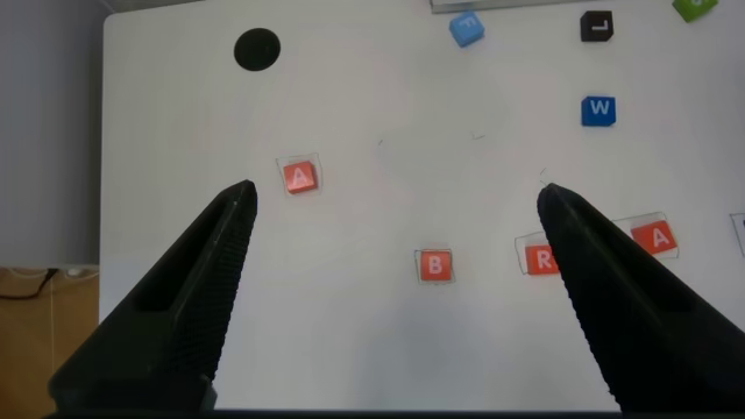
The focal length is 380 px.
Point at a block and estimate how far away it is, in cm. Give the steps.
Pixel: (467, 28)
Opposite edges: (452, 35), (480, 22)
Span in the image = sqrt((480 - 452)^2 + (35 - 22)^2) = 31 px
True span ≈ 3.4 cm
Depth = focal length * true span / span in the image = 380 * 3.4 / 31 = 41.7 cm
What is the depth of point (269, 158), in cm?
43.9
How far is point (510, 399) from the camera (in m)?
0.378
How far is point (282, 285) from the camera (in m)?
0.413
